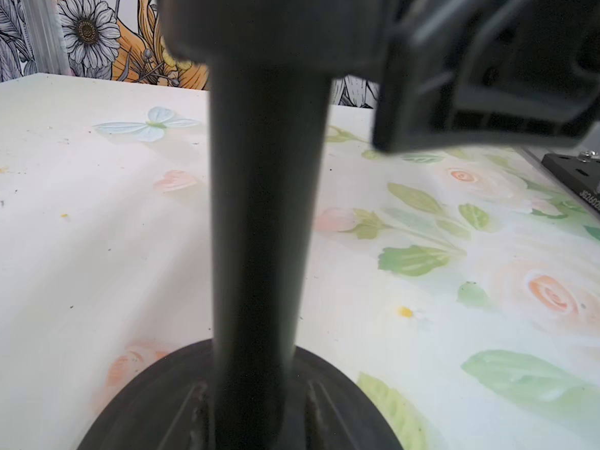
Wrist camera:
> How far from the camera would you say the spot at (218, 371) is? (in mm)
Somewhere near 71 millimeters.
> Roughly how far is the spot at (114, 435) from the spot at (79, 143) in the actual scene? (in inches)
Just about 11.8 inches.
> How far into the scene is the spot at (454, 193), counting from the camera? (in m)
Somewhere near 0.317 meters.
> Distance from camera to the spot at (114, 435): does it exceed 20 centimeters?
No
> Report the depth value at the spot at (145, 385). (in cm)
Roughly 12.9 centimeters from the viewpoint.
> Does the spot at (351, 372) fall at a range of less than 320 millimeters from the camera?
Yes
